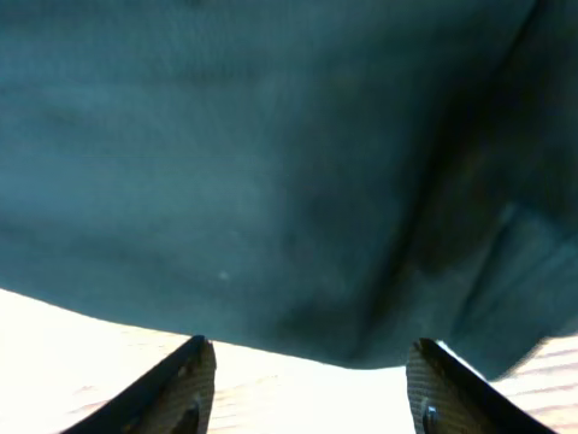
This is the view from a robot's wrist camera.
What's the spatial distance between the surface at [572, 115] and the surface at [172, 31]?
0.136 metres
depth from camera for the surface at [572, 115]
0.117 metres
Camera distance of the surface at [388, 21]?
0.119 metres
